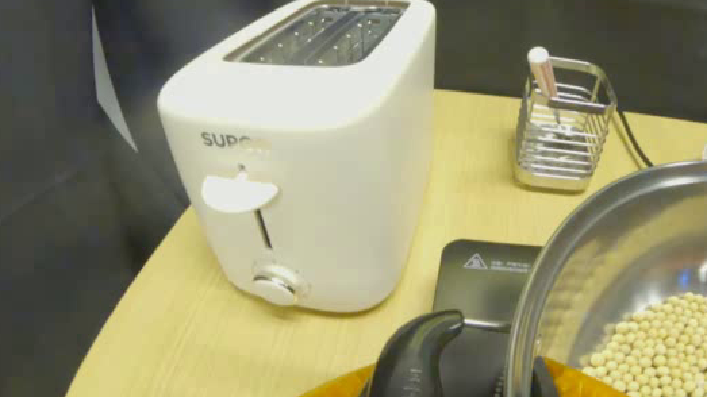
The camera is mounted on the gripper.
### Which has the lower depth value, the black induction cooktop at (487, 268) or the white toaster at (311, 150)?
The white toaster.

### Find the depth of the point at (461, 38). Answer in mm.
498 mm.

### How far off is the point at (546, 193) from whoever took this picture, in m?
0.374 m.

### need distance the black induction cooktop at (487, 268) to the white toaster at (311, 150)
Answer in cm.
13.3 cm.

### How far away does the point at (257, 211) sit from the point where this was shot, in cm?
22.1 cm.

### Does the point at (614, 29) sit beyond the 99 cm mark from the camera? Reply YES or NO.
NO.

